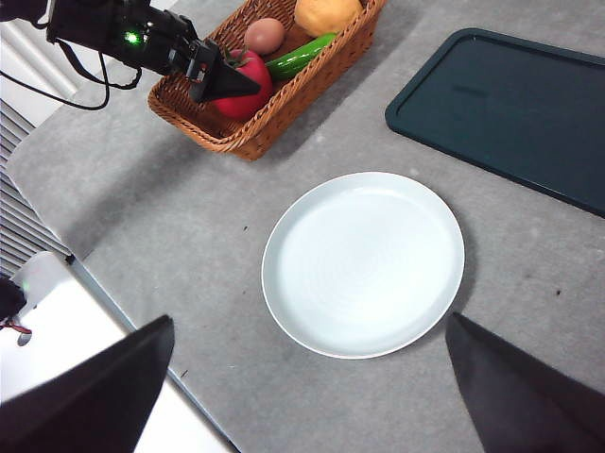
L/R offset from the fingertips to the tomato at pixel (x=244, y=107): 7.8 cm left
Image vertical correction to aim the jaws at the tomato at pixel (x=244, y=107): up
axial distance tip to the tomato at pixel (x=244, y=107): 42.1 cm
